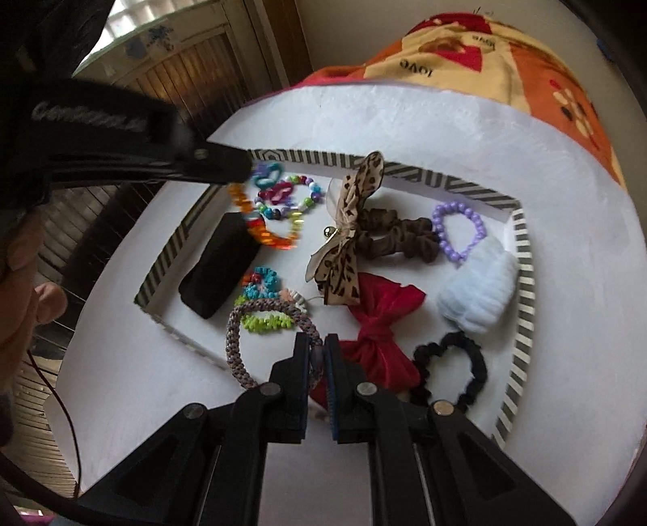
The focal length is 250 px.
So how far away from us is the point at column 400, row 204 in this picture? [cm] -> 23.4 centimetres
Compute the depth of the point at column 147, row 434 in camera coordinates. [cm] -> 16.8 centimetres
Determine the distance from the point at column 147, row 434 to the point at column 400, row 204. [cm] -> 35.1 centimetres
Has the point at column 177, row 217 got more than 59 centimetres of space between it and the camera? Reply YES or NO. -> NO
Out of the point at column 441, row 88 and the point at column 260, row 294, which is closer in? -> the point at column 260, row 294
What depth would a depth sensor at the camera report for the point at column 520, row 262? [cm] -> 15.8 centimetres
